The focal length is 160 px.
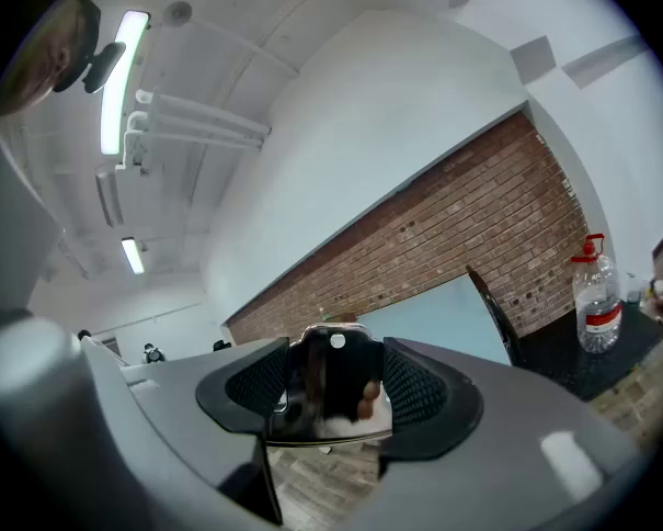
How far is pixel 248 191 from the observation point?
1.747 metres

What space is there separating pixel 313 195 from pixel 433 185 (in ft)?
2.754

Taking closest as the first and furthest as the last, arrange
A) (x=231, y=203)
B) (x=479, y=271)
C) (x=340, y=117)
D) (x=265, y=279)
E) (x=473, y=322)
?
1. (x=473, y=322)
2. (x=479, y=271)
3. (x=340, y=117)
4. (x=265, y=279)
5. (x=231, y=203)

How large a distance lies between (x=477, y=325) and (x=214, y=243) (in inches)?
140.73

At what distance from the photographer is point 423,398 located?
0.051 m

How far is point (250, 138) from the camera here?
135.7 centimetres

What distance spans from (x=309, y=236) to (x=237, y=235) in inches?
53.38

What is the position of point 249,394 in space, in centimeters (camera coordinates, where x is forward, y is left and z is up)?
(5.5, 3.4, -5.3)

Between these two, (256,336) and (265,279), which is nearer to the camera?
(265,279)

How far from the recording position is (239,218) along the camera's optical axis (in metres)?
1.969

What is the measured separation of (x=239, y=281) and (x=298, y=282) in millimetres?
1181

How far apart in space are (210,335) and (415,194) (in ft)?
16.001

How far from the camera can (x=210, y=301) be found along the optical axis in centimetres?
359.8

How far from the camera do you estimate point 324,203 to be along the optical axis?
3.826 ft

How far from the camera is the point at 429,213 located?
90.0cm

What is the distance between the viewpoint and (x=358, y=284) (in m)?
1.296

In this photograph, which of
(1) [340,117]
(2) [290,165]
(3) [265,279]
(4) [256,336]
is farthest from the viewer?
(4) [256,336]

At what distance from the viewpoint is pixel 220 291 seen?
2963 millimetres

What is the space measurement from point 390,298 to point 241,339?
11.523 ft

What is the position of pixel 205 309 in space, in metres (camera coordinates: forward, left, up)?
(3.568, 3.194, -1.146)

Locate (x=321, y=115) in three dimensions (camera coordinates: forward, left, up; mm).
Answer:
(1015, 82, 1164)

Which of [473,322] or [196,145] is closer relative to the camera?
[473,322]

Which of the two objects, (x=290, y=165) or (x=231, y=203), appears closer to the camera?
(x=290, y=165)
